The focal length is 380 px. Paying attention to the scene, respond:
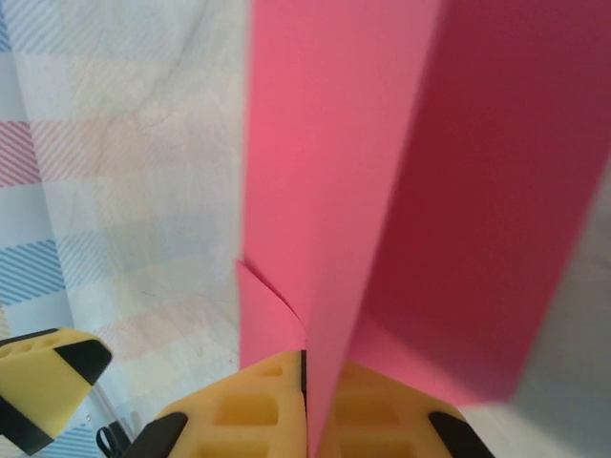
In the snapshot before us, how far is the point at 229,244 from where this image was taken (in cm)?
16.3

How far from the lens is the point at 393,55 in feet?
0.250

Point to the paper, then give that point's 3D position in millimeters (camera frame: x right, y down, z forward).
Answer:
(382, 172), at (18, -13, 84)

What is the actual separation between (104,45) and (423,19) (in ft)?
0.718

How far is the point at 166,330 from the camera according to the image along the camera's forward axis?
0.250 metres

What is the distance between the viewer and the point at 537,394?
0.080 m

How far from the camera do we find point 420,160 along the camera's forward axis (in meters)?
0.077

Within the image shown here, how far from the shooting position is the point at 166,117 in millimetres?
181

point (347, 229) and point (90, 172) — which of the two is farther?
point (90, 172)

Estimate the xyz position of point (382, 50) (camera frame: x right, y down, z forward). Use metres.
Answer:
(0.017, -0.038, 0.078)

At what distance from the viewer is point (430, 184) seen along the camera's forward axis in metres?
0.078

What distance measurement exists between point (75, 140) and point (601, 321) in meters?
0.367

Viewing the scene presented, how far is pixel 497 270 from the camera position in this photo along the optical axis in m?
0.075

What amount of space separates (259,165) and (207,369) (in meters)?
0.136

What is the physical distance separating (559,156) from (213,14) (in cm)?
12.4

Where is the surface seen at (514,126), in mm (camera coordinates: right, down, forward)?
(38, -18, 66)

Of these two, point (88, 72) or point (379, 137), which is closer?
point (379, 137)

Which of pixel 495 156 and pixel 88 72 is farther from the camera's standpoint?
pixel 88 72
